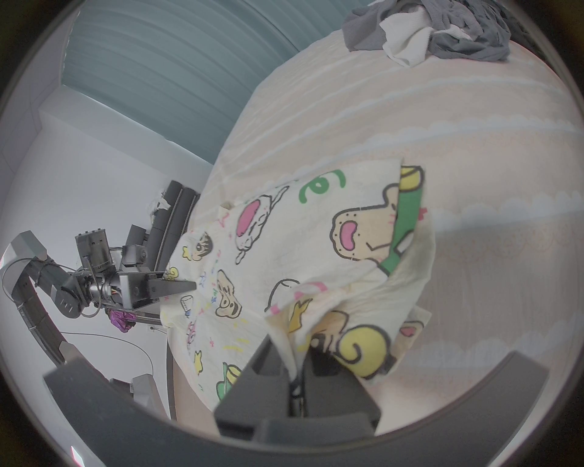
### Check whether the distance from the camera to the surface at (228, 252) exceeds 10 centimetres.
Yes.

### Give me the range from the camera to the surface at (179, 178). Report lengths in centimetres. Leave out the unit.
159.5

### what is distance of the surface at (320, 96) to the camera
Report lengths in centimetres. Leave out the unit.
21.5

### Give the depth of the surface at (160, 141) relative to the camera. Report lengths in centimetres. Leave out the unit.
136.6

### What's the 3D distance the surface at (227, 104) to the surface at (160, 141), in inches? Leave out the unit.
38.3

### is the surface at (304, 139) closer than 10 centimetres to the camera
No.

